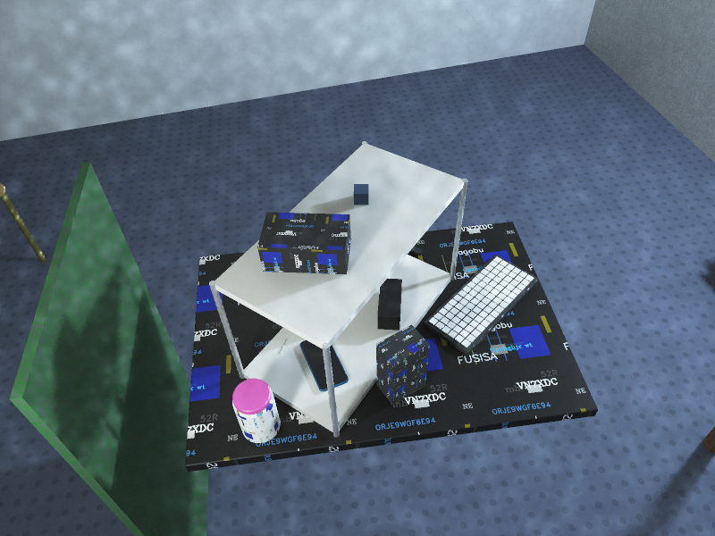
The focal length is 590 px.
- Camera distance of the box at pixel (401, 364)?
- 1.17 m
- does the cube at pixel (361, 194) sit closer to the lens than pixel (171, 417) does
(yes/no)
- yes
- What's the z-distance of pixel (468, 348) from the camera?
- 1.34 m
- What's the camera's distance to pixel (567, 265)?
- 2.78 m
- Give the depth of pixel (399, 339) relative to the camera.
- 1.19 m
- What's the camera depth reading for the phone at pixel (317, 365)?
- 1.31 m
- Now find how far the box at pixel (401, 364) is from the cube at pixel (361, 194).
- 0.35 m
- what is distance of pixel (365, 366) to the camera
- 1.31 m
